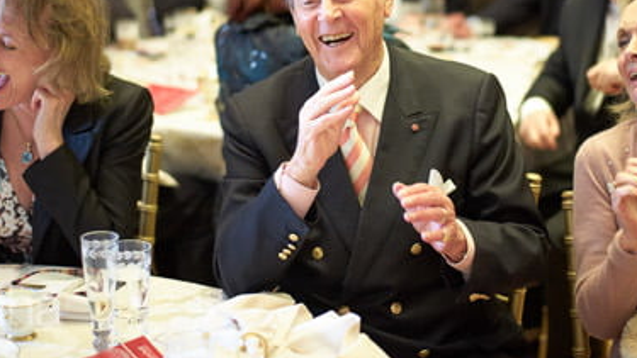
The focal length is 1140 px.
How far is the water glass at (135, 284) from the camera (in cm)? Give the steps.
Edge pixels: (135, 239), (127, 339)
Actual size ≈ 17.3 cm
Apparent size = √((135 − 127)² + (339 − 239)²) = 100 px
Depth = focal length × actual size ÷ apparent size = 1140 × 17.3 ÷ 100 = 197.2 cm
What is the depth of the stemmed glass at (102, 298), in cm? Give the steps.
Edge pixels: (99, 230), (99, 351)
Actual size ≈ 20.4 cm
Apparent size = 351 − 230 = 121 px
Depth = focal length × actual size ÷ apparent size = 1140 × 20.4 ÷ 121 = 192.2 cm
